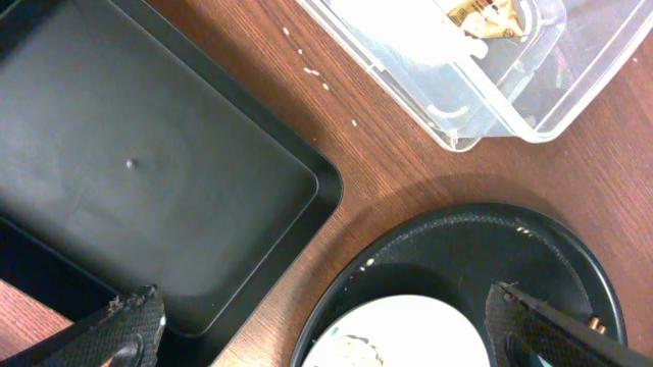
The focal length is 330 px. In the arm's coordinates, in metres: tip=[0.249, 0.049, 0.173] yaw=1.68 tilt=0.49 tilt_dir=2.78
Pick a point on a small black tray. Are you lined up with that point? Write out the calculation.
Small black tray: pixel (168, 192)
Where the gripper would land: (274, 220)
Offset right in the picture ≈ -0.081 m
Offset up in the picture ≈ 0.023 m
Picture right, in the arm's axes = (cos(yaw), sin(yaw)) = (cos(1.68), sin(1.68)) = (-0.109, 0.994)
Picture up, in the arm's axes = (-sin(yaw), cos(yaw)) = (-0.994, -0.109)
Move = offset right · picture right + offset up · picture up = -0.081 · (-0.109, 0.994) + 0.023 · (-0.994, -0.109) = (-0.014, -0.083) m
Target = tip + move = (0.249, 0.049) + (-0.014, -0.083) = (0.235, -0.034) m
Distance to move = √((-0.014)² + (-0.083)²) = 0.084 m
Lined up (within 0.02 m)? 0.084 ≥ 0.02, so no
